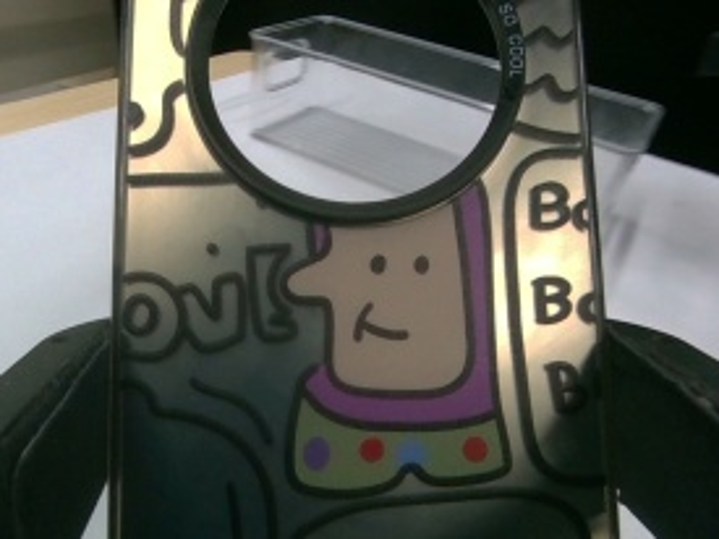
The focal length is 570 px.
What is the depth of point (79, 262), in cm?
28.6
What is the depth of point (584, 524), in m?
0.078
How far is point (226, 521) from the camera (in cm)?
7.6
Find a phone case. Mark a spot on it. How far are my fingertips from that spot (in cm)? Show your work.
Where the fingertips would meet: at (346, 352), depth ≈ 11.4 cm
Phone case: at (356, 477), depth ≈ 7.7 cm
Forward = object depth - fingertip depth = 7.7 - 11.4 = -3.7 cm
Right of the fingertips ≈ -0.2 cm
Down from the fingertips ≈ 1.5 cm
Straight-line distance = √(forward² + right² + down²) = √((-3.7)² + (-0.2)² + 1.5²) = 4.0 cm
